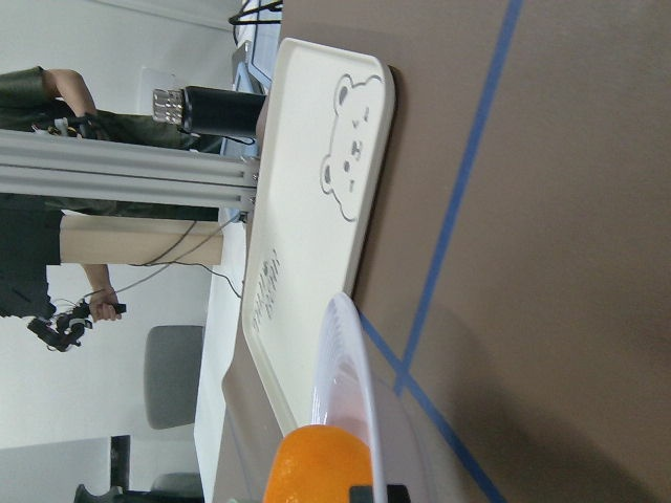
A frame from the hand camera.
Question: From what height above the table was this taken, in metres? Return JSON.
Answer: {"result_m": 0.19}

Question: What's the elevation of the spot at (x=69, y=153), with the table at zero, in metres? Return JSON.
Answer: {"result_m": 0.22}

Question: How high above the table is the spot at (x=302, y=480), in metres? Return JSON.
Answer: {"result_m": 0.12}

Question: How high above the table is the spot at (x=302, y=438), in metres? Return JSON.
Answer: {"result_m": 0.11}

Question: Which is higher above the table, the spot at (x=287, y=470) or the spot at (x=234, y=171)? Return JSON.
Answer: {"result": "spot at (x=287, y=470)"}

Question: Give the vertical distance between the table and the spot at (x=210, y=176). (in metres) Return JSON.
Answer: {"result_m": 0.07}

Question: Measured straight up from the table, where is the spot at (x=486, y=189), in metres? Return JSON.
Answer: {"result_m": 0.00}

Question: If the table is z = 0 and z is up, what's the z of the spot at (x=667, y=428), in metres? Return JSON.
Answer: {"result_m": 0.00}

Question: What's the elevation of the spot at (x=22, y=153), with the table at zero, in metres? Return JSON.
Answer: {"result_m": 0.27}

